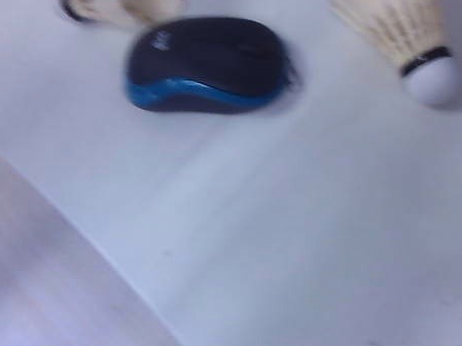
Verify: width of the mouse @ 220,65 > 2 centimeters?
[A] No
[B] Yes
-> [B]
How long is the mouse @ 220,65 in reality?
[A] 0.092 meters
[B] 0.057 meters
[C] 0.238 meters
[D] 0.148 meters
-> [A]
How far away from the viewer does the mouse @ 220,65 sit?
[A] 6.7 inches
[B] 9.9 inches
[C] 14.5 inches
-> [B]
